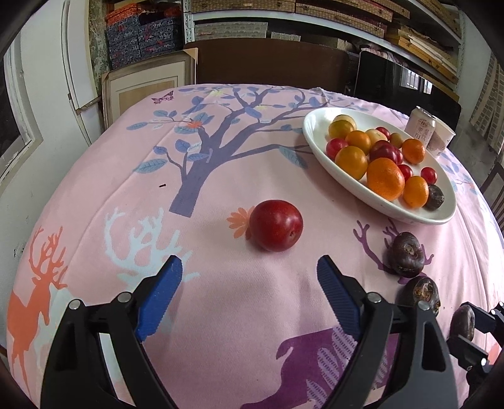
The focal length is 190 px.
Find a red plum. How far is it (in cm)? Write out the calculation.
Position in the image: (276, 226)
Opposite edges: (248, 221), (302, 230)
Apparent size = sqrt((302 - 248)^2 + (230 - 221)^2) = 55 px
Actual size ≈ 4.0 cm
Depth = focal length * actual size / apparent size = 190 * 4.0 / 55 = 13.8 cm
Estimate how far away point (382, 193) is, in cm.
15.8
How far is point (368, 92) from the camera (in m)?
0.759
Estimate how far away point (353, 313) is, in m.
0.064
